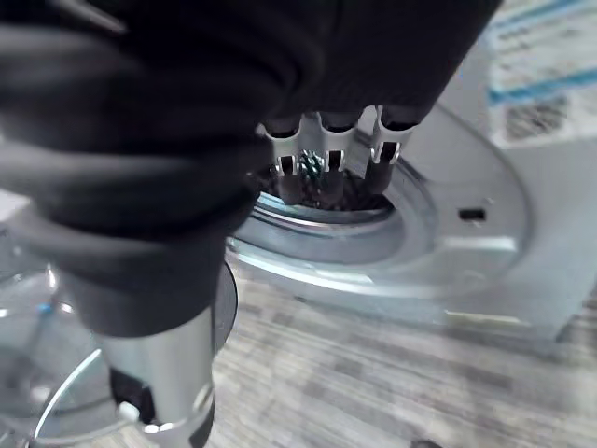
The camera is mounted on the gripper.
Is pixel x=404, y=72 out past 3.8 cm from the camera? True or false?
True
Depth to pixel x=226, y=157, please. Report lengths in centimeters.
Approx. 6.1 cm
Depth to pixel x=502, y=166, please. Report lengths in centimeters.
Approx. 20.9 cm
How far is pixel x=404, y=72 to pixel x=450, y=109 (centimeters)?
Approx. 14.2 cm
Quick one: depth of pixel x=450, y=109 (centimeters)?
Approx. 18.6 cm
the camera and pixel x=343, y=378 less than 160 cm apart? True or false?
True
